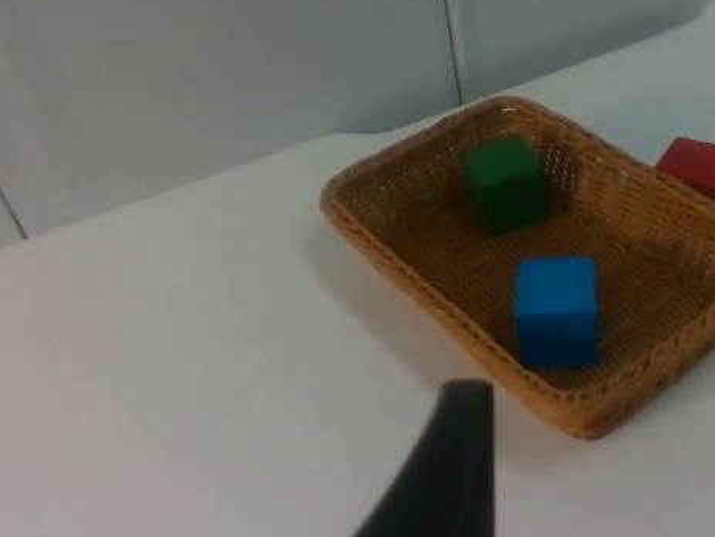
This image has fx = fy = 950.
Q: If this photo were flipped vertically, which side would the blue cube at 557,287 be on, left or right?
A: right
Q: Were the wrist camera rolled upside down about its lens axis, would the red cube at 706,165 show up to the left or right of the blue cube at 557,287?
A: left
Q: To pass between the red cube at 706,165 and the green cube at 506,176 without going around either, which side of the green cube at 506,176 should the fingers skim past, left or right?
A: right
